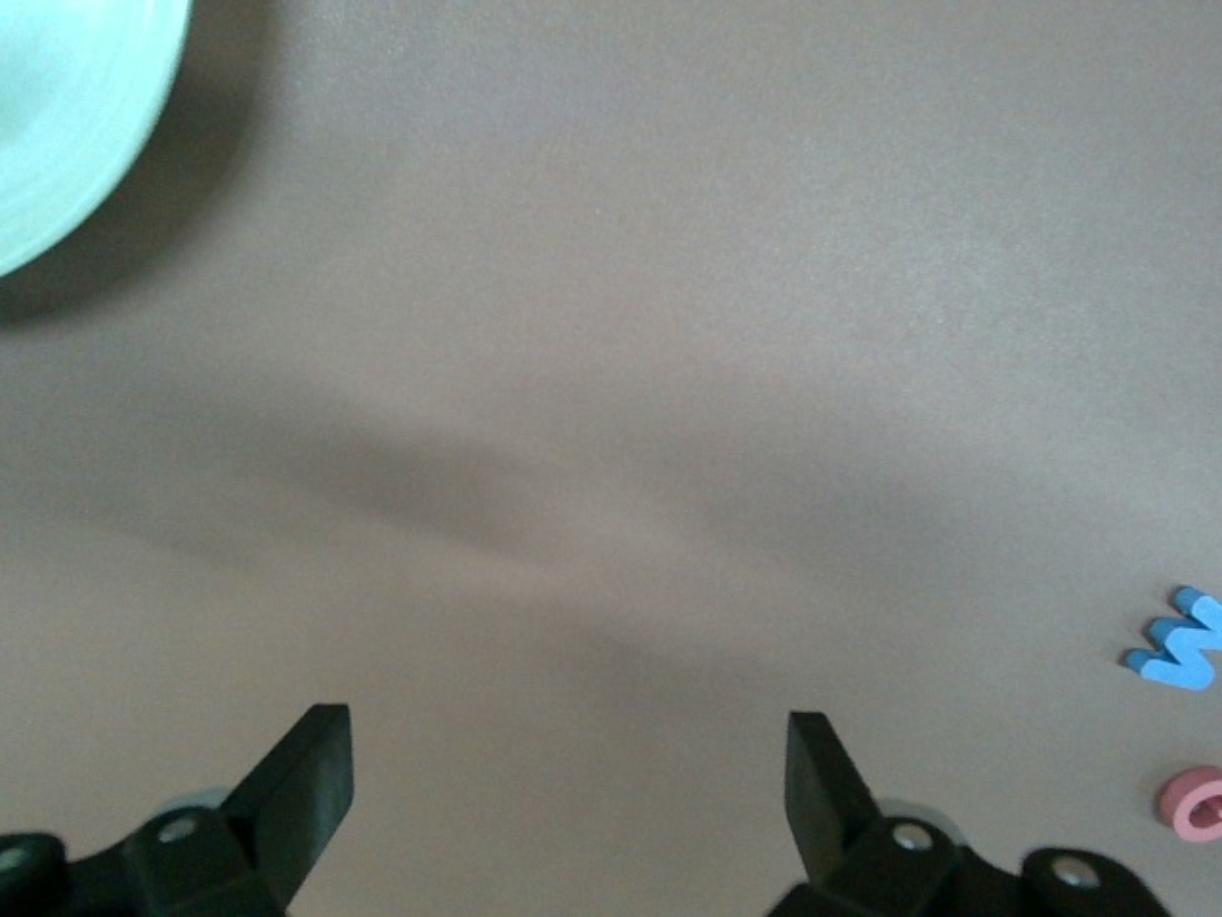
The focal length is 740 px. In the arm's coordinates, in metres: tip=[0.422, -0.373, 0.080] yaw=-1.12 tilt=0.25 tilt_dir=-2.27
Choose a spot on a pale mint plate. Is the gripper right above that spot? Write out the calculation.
Pale mint plate: at (86, 65)
Spot straight below the gripper: (558, 572)
Offset right in the image ≈ -0.112 m
Offset up in the image ≈ 0.151 m
Image right, in the arm's axes = (cos(yaw), sin(yaw)) = (cos(-1.12), sin(-1.12)) = (0.436, -0.900)
Image up, in the arm's axes = (-sin(yaw), cos(yaw)) = (0.900, 0.436)
Move = offset right · image right + offset up · image up = -0.112 · (0.436, -0.900) + 0.151 · (0.900, 0.436) = (0.087, 0.167) m
Target = tip + move = (0.422, -0.373) + (0.087, 0.167) = (0.509, -0.206) m
Length of the move = √(0.087² + 0.167²) = 0.188 m
Lined up (within 0.02 m)? 0.188 ≥ 0.02, so no
